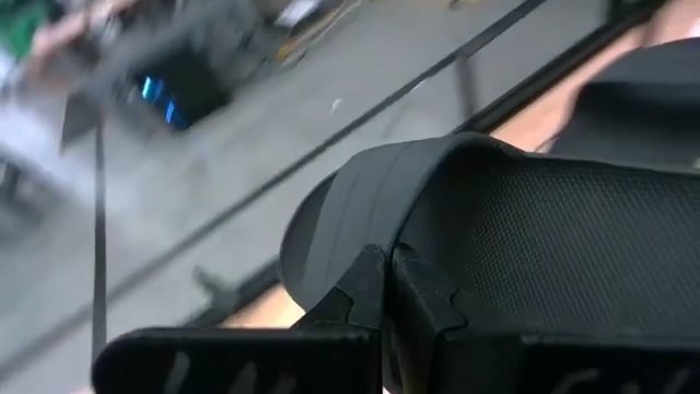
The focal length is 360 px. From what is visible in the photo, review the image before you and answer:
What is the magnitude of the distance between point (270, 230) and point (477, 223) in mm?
1667

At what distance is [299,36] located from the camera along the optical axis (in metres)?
3.092

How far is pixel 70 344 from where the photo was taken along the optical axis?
1.690 meters

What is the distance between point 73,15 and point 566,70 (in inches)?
120.94

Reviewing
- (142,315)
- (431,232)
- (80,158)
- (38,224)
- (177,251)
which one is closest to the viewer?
(431,232)

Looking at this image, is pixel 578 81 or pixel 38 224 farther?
pixel 38 224

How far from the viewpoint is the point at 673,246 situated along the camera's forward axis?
0.142 m

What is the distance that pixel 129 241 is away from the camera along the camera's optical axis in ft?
6.786

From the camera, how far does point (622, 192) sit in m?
0.152

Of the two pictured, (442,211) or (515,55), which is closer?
(442,211)

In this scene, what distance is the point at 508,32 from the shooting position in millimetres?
2123

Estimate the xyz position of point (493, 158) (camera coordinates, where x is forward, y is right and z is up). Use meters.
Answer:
(0.166, 0.066, 0.020)

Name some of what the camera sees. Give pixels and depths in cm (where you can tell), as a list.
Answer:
- wide strap [366,236]
- textured footbed [547,241]: 15.7 cm

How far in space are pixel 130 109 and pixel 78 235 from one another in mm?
1087

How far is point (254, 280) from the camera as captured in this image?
0.377 metres

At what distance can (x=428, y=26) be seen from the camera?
2.471 metres

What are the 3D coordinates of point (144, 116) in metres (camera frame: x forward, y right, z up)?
(2.867, -1.699, 0.686)

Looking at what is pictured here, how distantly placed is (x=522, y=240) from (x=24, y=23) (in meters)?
3.316
